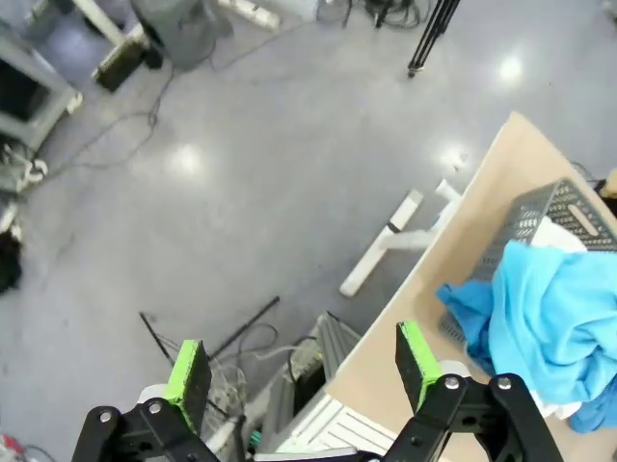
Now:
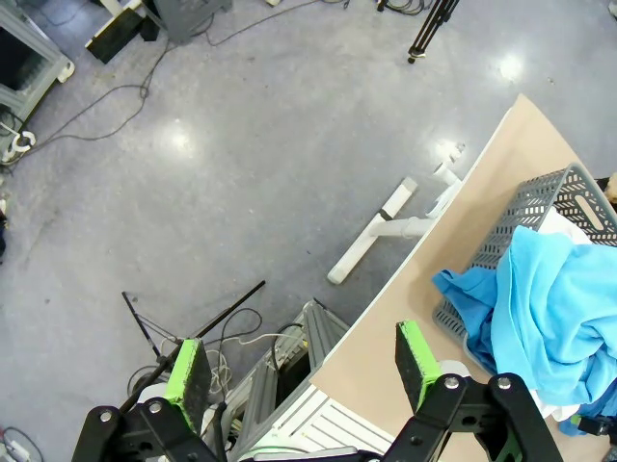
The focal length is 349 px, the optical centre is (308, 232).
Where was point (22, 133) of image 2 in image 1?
[35, 163]
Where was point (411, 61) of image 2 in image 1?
[410, 75]
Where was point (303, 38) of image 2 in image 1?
[304, 59]
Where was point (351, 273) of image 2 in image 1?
[362, 286]
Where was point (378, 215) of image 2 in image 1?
[386, 227]
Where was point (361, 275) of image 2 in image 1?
[372, 288]
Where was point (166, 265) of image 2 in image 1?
[182, 285]
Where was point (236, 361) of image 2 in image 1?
[254, 375]
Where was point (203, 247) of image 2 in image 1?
[218, 267]
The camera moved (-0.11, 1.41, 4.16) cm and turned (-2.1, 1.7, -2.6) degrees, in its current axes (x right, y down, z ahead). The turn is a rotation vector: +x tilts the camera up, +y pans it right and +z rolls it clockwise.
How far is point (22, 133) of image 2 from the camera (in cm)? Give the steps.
Match in image 1: (35, 163)
Lens distortion: too large to triangulate
Depth ≈ 118.3 cm
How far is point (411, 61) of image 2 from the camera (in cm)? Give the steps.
Match in image 1: (410, 75)
Lens distortion: too large to triangulate
Depth ≈ 136.5 cm
